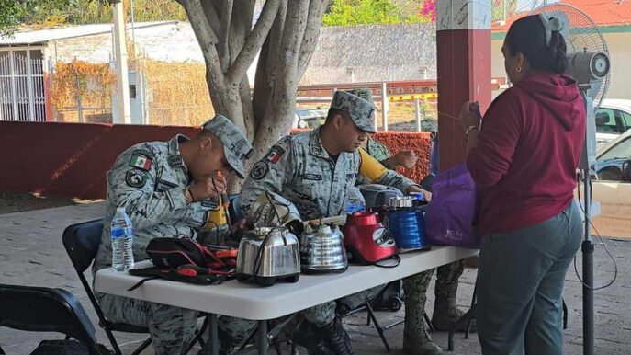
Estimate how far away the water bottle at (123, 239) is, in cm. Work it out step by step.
Edges: (120, 207), (123, 272)
Real size across the view ≈ 26.0 cm
Apparent size = √((123 − 120)² + (272 − 207)²) = 65 px
Focal length ≈ 920 px
Depth = focal length × real size ÷ apparent size = 920 × 26.0 ÷ 65 = 368.0 cm
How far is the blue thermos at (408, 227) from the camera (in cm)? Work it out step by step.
Edges: (408, 195), (408, 251)
Real size across the view ≈ 24.4 cm
Apparent size = 251 − 195 = 56 px
Depth = focal length × real size ÷ apparent size = 920 × 24.4 ÷ 56 = 400.9 cm
